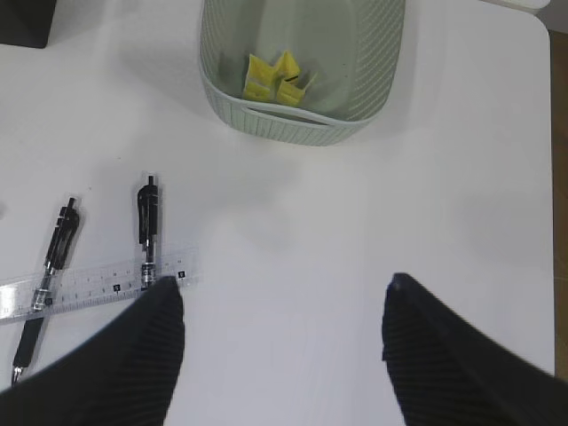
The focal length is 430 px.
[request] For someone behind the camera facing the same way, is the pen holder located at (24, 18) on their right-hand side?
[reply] No.
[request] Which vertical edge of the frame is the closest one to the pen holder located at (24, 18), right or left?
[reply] Left.
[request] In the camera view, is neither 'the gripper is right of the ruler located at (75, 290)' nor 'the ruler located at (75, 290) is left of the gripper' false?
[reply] Yes.
